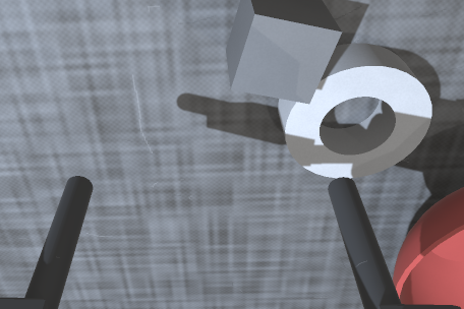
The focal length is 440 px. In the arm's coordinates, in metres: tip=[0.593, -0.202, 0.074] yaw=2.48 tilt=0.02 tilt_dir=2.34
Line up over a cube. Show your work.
Cube: pixel (280, 43)
Where the gripper would land: (205, 83)
Offset right in the picture ≈ 0.027 m
Offset up in the picture ≈ 0.036 m
Picture right, in the arm's axes = (cos(yaw), sin(yaw)) = (cos(2.48), sin(2.48)) = (-0.789, 0.614)
Picture up, in the arm's axes = (-sin(yaw), cos(yaw)) = (-0.614, -0.789)
Move = offset right × picture right + offset up × picture up = 0.027 × (-0.789, 0.614) + 0.036 × (-0.614, -0.789) = (-0.043, -0.012) m
New position = tip + move = (0.593, -0.202) + (-0.043, -0.012) = (0.550, -0.214) m
Length of the move = √((-0.043)² + (-0.012)²) = 0.045 m
Already lined up (within 0.02 m)? 0.045 ≥ 0.02, so no
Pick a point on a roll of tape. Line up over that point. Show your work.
Roll of tape: pixel (369, 135)
Where the gripper would land: (205, 83)
Offset right in the picture ≈ 0.075 m
Offset up in the picture ≈ -0.024 m
Picture right, in the arm's axes = (cos(yaw), sin(yaw)) = (cos(2.48), sin(2.48)) = (-0.789, 0.614)
Picture up, in the arm's axes = (-sin(yaw), cos(yaw)) = (-0.614, -0.789)
Move = offset right × picture right + offset up × picture up = 0.075 × (-0.789, 0.614) + (-0.024) × (-0.614, -0.789) = (-0.044, 0.065) m
New position = tip + move = (0.593, -0.202) + (-0.044, 0.065) = (0.549, -0.137) m
Length of the move = √((-0.044)² + 0.065²) = 0.078 m
Already lined up (within 0.02 m)? 0.078 ≥ 0.02, so no
